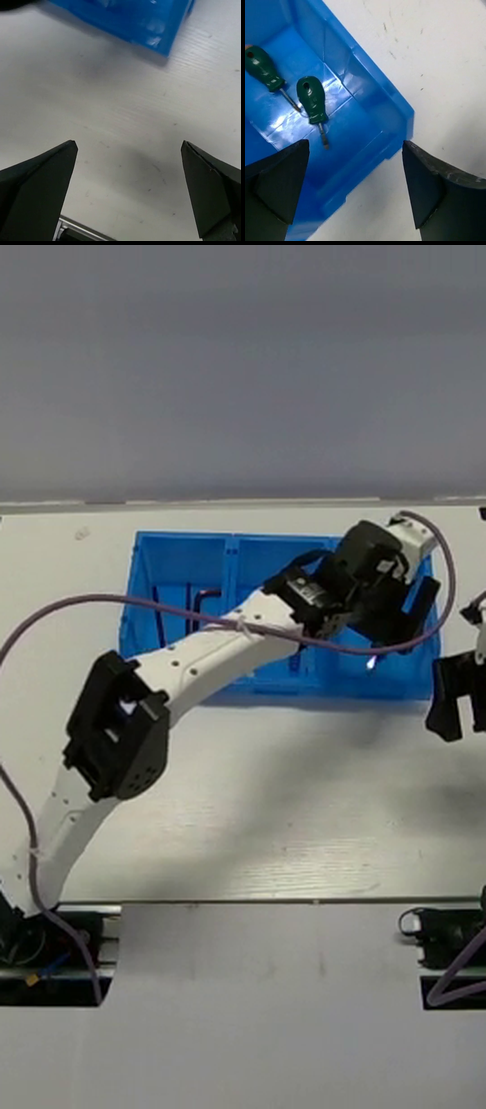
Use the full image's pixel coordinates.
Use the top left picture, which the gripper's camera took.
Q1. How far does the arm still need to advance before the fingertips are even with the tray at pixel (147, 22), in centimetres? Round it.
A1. 16 centimeters

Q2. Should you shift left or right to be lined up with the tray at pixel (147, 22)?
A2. right

